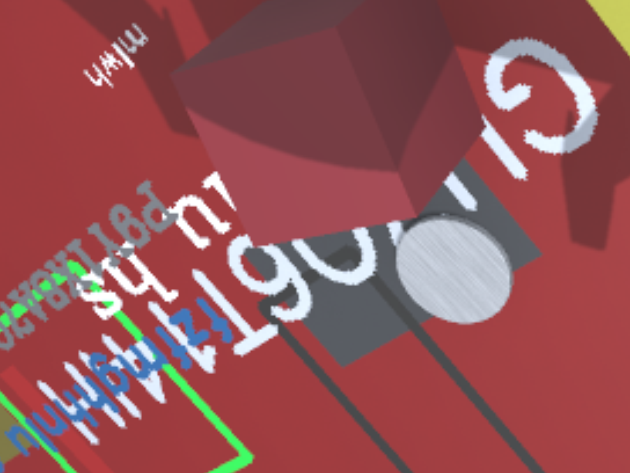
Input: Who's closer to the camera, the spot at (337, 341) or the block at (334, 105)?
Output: block at (334, 105)
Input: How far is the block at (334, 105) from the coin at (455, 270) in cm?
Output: 5.8
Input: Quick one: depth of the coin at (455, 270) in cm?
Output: 24.9
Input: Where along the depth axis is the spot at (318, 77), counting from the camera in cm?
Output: 20.2
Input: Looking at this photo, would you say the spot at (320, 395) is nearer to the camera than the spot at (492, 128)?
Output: No
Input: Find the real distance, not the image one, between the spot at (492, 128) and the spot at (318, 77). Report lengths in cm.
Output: 4.4
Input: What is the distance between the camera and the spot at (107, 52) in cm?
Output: 26.3
